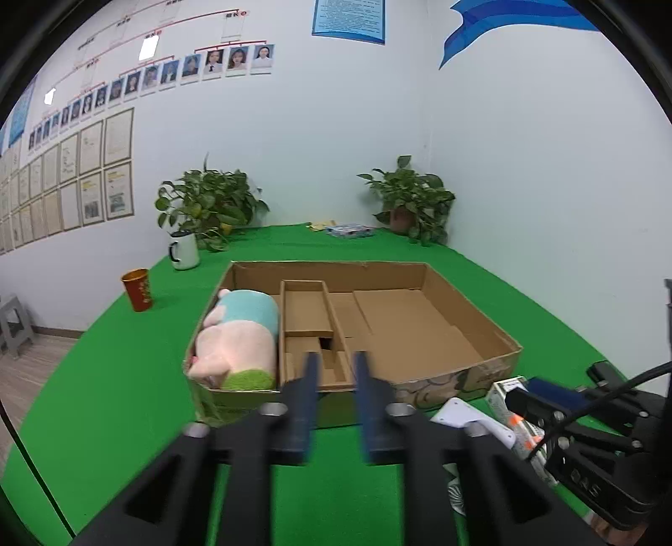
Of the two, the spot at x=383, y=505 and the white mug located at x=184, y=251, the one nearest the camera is the spot at x=383, y=505.
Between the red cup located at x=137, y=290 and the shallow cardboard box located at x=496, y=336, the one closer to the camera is the shallow cardboard box.
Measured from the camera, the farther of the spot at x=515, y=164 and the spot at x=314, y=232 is the spot at x=314, y=232.
